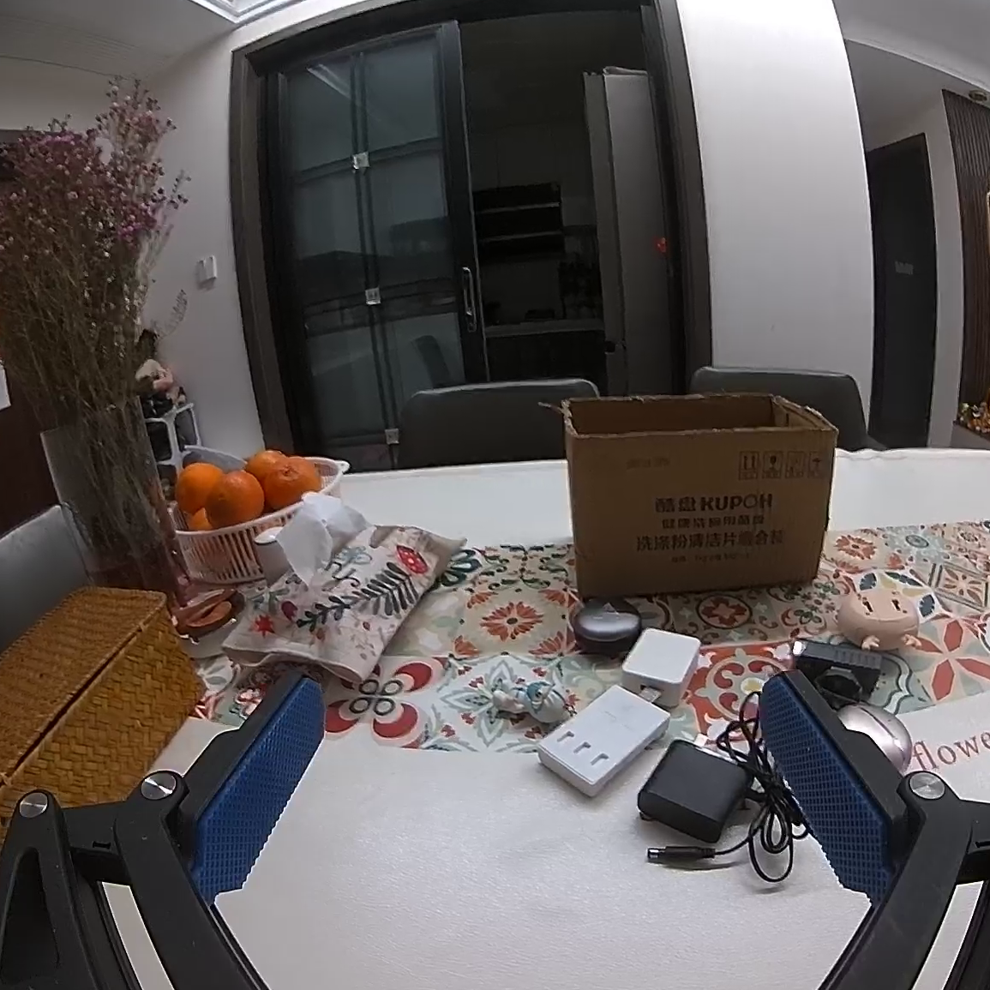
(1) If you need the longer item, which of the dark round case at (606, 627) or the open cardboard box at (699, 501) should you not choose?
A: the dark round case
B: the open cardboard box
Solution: A
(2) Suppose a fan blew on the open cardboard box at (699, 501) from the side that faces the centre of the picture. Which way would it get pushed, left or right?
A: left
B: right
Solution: B
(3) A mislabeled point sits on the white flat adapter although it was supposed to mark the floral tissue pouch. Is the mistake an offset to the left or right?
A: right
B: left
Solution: A
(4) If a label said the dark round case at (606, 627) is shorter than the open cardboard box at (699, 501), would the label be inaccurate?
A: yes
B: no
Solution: B
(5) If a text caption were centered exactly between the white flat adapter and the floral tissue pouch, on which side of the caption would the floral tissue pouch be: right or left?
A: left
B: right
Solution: A
